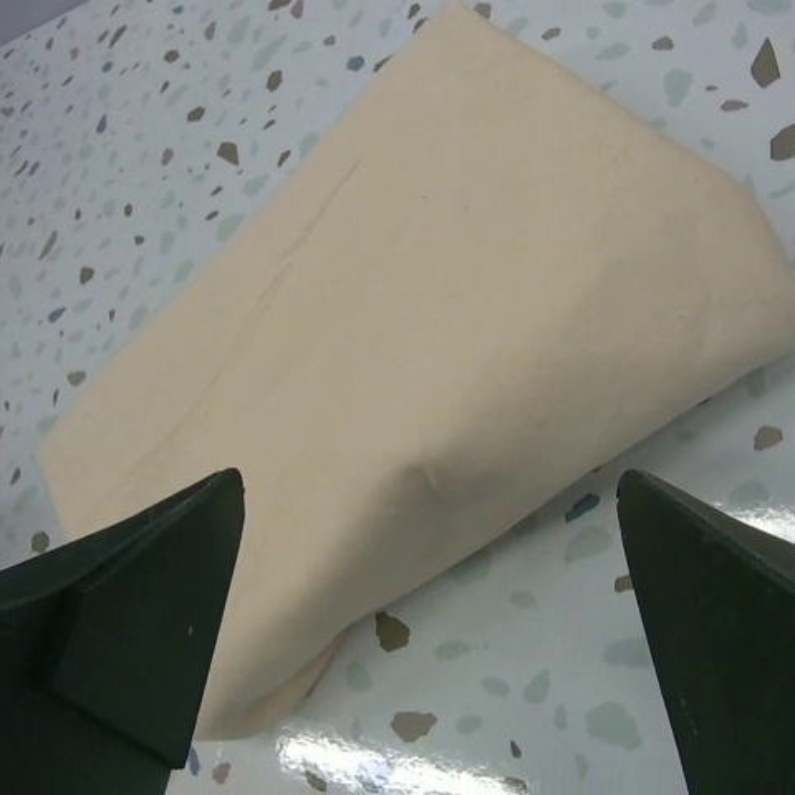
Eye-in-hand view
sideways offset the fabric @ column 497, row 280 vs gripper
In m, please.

From here, 0.023 meters right.

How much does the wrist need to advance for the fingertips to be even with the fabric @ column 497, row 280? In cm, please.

10.1 centimeters.

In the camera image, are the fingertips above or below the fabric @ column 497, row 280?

In the camera image, the fingertips are below the fabric @ column 497, row 280.

